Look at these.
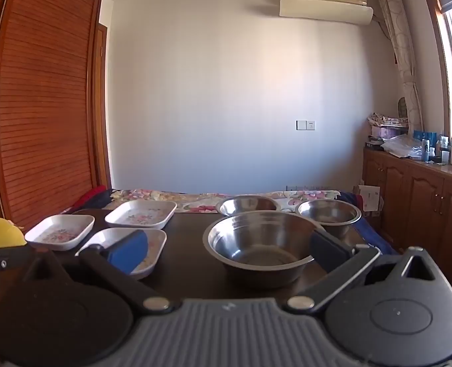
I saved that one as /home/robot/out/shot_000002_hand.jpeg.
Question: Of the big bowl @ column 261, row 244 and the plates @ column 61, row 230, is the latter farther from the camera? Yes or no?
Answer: yes

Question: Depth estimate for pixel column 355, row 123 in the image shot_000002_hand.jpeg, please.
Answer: 204 cm

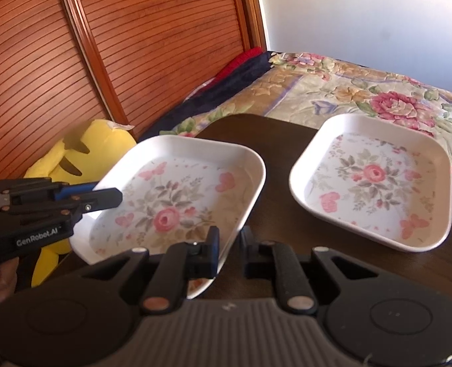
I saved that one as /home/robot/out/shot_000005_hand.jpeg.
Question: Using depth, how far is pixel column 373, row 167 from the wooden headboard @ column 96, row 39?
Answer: 72 cm

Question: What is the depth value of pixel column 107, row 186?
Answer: 20 cm

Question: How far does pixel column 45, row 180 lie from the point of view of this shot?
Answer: 19 cm

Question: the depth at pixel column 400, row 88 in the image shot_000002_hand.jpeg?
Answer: 182 cm

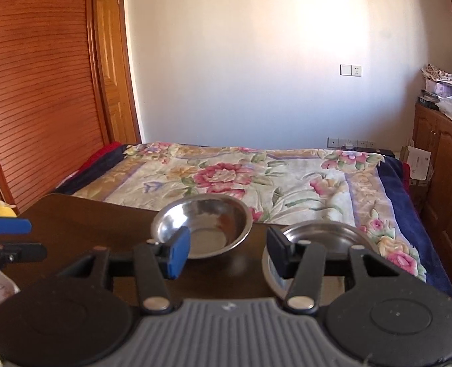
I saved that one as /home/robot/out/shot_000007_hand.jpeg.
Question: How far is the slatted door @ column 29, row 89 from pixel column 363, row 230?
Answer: 141 cm

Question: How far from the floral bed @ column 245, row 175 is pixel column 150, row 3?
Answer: 189 cm

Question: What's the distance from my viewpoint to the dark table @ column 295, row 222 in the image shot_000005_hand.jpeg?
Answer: 20 cm

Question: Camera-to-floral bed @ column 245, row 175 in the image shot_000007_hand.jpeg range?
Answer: 109 cm

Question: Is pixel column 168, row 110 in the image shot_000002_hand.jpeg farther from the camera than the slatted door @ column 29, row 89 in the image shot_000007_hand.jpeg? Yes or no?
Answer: yes

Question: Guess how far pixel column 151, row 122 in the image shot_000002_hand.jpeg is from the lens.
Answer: 225 cm

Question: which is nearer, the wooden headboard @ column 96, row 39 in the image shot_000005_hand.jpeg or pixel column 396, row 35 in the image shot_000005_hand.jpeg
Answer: the wooden headboard @ column 96, row 39 in the image shot_000005_hand.jpeg

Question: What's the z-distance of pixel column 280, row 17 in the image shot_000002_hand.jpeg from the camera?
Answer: 188 cm

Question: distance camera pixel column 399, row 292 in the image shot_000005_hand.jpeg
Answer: 5 cm

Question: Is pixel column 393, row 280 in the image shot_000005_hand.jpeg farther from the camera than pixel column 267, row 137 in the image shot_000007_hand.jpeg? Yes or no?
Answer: no

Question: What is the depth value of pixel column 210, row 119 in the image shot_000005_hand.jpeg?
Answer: 74 cm

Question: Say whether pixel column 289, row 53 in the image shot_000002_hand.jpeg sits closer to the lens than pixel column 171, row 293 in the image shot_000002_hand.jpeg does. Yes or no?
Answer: no

